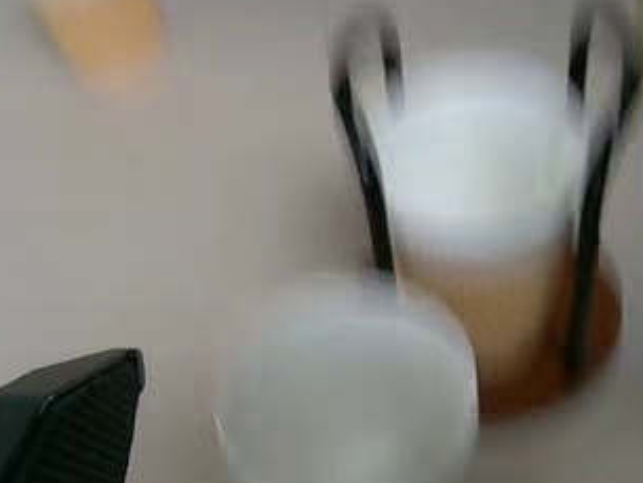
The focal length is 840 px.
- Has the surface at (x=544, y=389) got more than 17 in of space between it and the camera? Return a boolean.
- False
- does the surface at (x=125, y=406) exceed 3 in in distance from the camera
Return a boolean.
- True
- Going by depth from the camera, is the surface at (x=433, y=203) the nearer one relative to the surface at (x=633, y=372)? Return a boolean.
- True
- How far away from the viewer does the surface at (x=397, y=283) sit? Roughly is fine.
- About 11 in.
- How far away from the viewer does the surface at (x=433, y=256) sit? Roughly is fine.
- About 10 in.
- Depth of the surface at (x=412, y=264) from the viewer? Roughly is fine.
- About 10 in.
